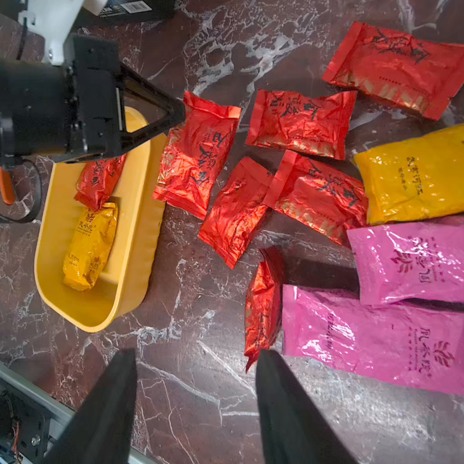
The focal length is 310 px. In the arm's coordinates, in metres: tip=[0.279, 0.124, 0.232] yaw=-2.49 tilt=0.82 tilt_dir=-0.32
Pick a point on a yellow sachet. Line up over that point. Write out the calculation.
Yellow sachet: pixel (432, 175)
Where the gripper would land: (311, 295)
Error right in the picture ≈ 0.089 m
Error up in the picture ≈ 0.083 m
Picture right, in the arm's axes = (cos(yaw), sin(yaw)) = (cos(-2.49), sin(-2.49)) = (-0.795, -0.606)
Picture up, in the arm's axes = (-sin(yaw), cos(yaw)) = (0.606, -0.795)
Move = error right × picture right + error up × picture up = 0.089 × (-0.795, -0.606) + 0.083 × (0.606, -0.795) = (-0.020, -0.120) m
Target = tip + move = (0.279, 0.124) + (-0.020, -0.120) = (0.259, 0.004) m
Length of the move = √((-0.020)² + (-0.120)²) = 0.122 m
Lined up before the move (within 0.02 m)? 0.122 ≥ 0.02, so no
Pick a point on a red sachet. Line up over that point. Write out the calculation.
Red sachet: pixel (414, 72)
Where the gripper would land: (311, 295)
Error right in the picture ≈ 0.086 m
Error up in the picture ≈ 0.162 m
Picture right, in the arm's axes = (cos(yaw), sin(yaw)) = (cos(-2.49), sin(-2.49)) = (-0.795, -0.606)
Picture up, in the arm's axes = (-sin(yaw), cos(yaw)) = (0.606, -0.795)
Move = error right × picture right + error up × picture up = 0.086 × (-0.795, -0.606) + 0.162 × (0.606, -0.795) = (0.030, -0.181) m
Target = tip + move = (0.279, 0.124) + (0.030, -0.181) = (0.309, -0.057) m
Length of the move = √(0.030² + (-0.181)²) = 0.183 m
Lined up before the move (within 0.02 m)? 0.183 ≥ 0.02, so no
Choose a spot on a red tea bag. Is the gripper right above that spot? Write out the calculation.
Red tea bag: pixel (239, 209)
Where the gripper would land: (311, 295)
Error right in the picture ≈ -0.067 m
Error up in the picture ≈ 0.072 m
Picture right, in the arm's axes = (cos(yaw), sin(yaw)) = (cos(-2.49), sin(-2.49)) = (-0.795, -0.606)
Picture up, in the arm's axes = (-sin(yaw), cos(yaw)) = (0.606, -0.795)
Move = error right × picture right + error up × picture up = -0.067 × (-0.795, -0.606) + 0.072 × (0.606, -0.795) = (0.097, -0.017) m
Target = tip + move = (0.279, 0.124) + (0.097, -0.017) = (0.376, 0.107) m
Length of the move = √(0.097² + (-0.017)²) = 0.098 m
Lined up (within 0.02 m)? 0.098 ≥ 0.02, so no
